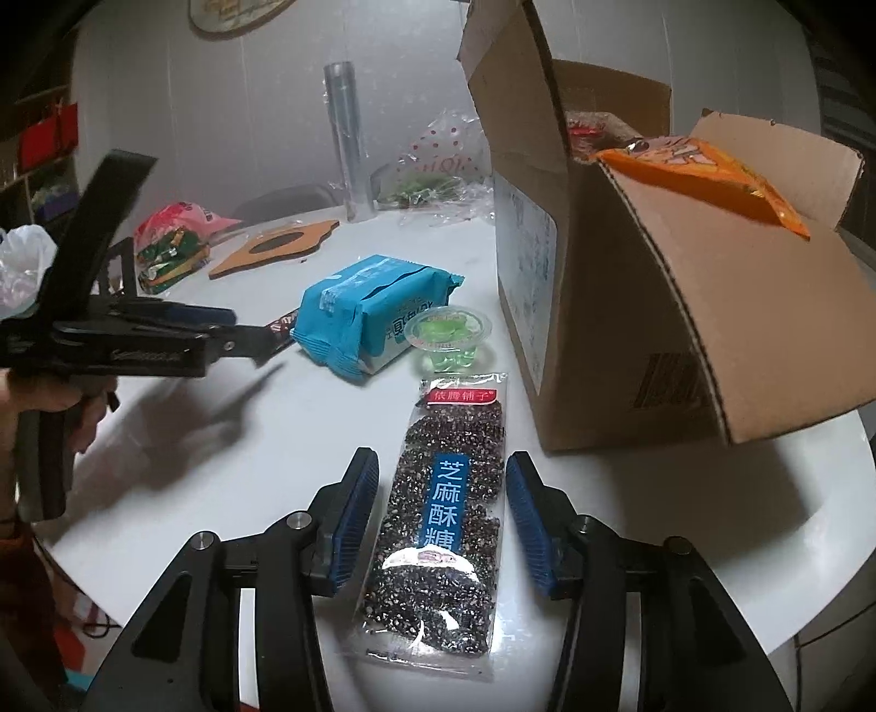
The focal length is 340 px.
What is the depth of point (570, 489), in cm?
12.4
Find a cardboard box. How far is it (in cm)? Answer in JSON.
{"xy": [661, 315], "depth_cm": 8.6}
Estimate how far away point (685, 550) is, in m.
0.060
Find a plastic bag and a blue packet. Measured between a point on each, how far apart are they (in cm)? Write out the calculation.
Plastic bag: at (427, 602), depth ≈ 8.4 cm
Blue packet: at (354, 315), depth ≈ 17.6 cm
Offset across the image ≈ 10.8 cm
Depth offset = 17.6 − 8.4 = 9.2 cm
Distance = √(offset across the image² + depth offset²) = √(10.8² + 9.2²) = 14.2 cm
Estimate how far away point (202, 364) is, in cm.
13.3
